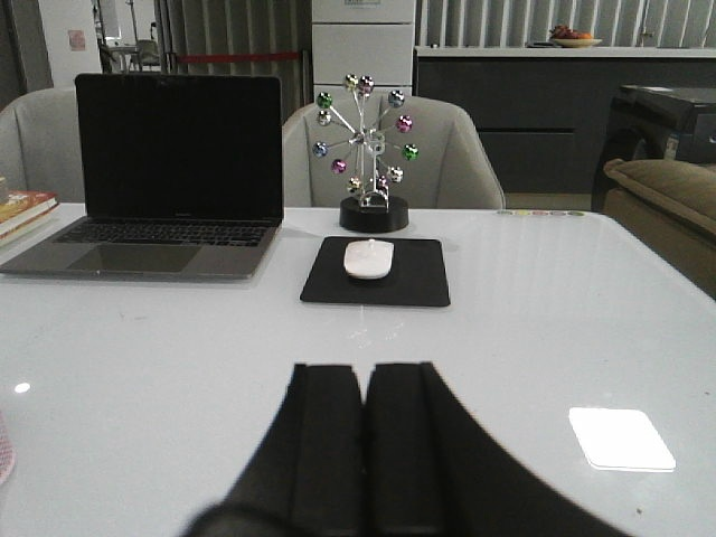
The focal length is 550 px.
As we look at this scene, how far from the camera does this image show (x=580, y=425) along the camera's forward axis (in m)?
0.408

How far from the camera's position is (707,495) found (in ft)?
1.130

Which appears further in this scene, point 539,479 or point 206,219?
point 206,219

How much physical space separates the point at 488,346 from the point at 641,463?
16.5cm

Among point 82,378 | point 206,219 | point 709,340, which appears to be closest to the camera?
point 82,378

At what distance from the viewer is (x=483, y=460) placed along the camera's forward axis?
3.31 inches

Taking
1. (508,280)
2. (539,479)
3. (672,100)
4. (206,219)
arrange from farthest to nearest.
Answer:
1. (672,100)
2. (206,219)
3. (508,280)
4. (539,479)

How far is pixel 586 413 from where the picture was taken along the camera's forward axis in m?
0.420

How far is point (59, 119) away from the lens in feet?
3.902

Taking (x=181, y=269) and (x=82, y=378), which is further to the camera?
(x=181, y=269)

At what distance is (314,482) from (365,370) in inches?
15.62

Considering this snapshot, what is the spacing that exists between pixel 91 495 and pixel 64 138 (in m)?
1.045

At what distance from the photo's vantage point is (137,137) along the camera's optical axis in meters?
0.810

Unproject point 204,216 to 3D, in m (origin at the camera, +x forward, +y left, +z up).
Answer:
(0.831, 0.226, 0.059)

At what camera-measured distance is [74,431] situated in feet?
1.319

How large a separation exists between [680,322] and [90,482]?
21.11 inches

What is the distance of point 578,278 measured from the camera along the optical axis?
2.150ft

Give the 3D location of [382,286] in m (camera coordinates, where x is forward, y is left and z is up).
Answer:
(0.625, -0.032, -0.036)

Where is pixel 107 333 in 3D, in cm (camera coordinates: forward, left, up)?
(53.3, 23.7, -7.5)

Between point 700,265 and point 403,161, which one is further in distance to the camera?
point 700,265

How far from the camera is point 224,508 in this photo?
75 mm

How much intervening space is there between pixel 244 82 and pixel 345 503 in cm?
77.6

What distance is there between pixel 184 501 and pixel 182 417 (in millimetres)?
83
